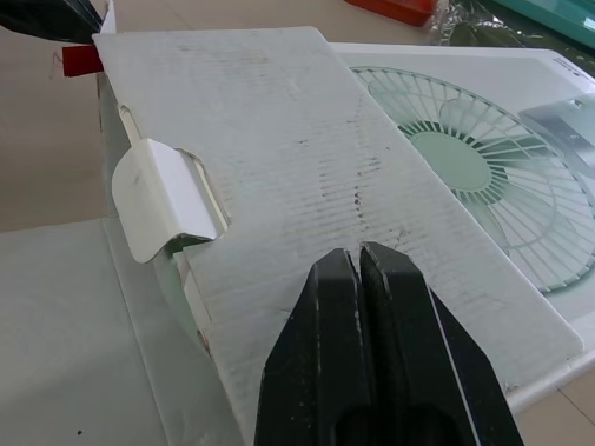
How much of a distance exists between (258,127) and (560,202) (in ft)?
0.336

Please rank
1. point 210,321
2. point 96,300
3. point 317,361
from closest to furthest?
1. point 317,361
2. point 210,321
3. point 96,300

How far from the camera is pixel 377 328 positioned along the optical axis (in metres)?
0.073

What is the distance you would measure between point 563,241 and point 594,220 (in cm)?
2.1

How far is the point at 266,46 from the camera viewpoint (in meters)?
0.173

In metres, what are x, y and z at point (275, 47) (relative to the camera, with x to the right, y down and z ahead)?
(-0.008, -0.065, 0.173)

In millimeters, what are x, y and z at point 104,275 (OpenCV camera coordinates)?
(-75, 21, 184)

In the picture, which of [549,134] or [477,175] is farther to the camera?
[549,134]

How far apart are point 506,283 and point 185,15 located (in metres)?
0.326

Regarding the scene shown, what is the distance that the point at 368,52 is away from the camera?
0.631 ft

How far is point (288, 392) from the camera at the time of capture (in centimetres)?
6.2

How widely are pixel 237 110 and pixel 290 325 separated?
8.9cm

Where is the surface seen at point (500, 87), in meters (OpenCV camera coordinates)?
(0.089, -0.059, 0.199)

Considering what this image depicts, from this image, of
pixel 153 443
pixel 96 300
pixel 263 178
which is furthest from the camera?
pixel 96 300

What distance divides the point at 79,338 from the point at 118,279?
27 mm

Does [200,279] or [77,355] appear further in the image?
[77,355]

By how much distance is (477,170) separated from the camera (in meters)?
0.153

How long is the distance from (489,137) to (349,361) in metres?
0.134

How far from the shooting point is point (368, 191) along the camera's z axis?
5.15 inches

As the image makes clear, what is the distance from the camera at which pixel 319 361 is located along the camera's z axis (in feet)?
0.208

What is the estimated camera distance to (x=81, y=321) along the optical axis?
0.170 meters

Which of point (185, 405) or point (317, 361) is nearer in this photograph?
point (317, 361)

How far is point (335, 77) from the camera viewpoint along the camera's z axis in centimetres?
16.8
